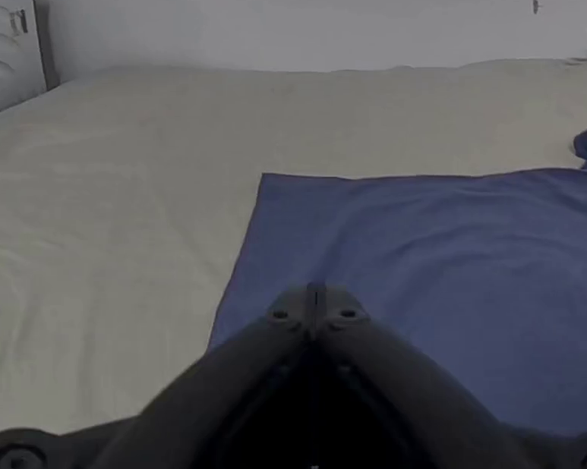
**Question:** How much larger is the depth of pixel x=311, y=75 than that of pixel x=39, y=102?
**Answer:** approximately 6.8 inches

